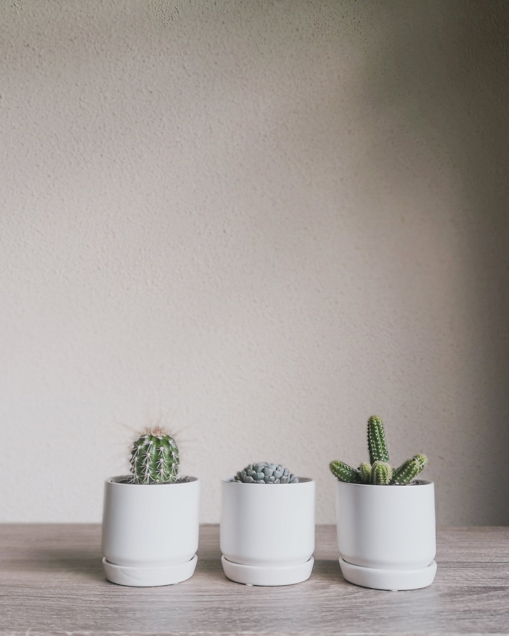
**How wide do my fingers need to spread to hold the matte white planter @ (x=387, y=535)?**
About 8.2 centimetres

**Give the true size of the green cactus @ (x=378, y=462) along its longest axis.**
About 8.0 centimetres

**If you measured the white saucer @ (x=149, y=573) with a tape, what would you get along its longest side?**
About 7.0 centimetres

